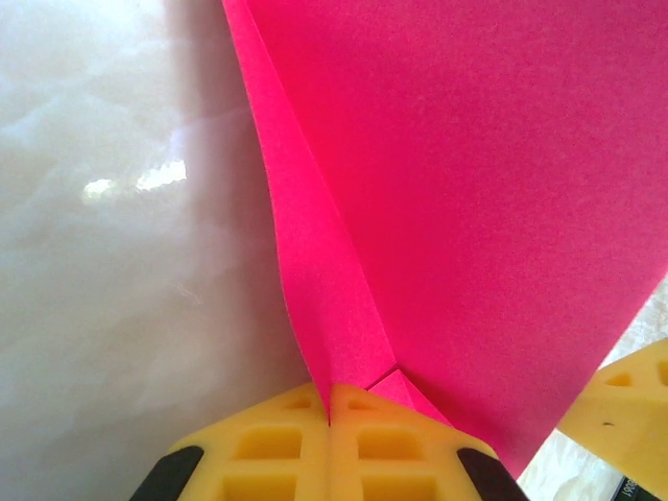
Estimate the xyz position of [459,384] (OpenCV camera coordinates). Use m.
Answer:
(0.031, 0.031, 0.096)

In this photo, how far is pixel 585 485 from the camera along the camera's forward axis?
10.08 inches

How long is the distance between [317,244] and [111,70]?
0.05 metres

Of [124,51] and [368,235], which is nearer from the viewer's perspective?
[124,51]

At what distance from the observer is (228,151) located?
7.9cm

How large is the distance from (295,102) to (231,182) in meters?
0.02

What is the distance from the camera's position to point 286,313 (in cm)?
9.3

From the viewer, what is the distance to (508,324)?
82 millimetres

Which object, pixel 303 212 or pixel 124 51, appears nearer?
pixel 124 51

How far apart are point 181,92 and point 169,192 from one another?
0.02 meters

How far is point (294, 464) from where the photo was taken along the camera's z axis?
6.0cm

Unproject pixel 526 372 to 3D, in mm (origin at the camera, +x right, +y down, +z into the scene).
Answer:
(42, 25, 85)

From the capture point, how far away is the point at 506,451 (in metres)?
0.10

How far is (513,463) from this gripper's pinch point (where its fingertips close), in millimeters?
47

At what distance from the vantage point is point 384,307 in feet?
0.33

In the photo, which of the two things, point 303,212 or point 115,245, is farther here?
point 303,212

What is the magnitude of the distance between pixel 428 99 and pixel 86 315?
0.07m

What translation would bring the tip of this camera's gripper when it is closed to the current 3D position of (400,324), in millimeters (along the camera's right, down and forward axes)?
(17, -18, 5)

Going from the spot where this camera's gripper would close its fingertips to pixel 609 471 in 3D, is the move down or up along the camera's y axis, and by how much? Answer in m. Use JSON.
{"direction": "down", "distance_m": 0.120}

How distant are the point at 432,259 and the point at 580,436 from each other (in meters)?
0.07

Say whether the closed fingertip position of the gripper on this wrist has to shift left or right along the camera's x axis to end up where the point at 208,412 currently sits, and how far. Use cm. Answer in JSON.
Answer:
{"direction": "left", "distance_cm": 2.5}

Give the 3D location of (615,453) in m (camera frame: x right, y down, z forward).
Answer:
(0.072, 0.050, 0.101)

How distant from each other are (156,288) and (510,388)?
76 millimetres

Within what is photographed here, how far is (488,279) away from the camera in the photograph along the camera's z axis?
0.08 meters

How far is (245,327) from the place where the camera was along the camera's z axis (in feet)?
0.28
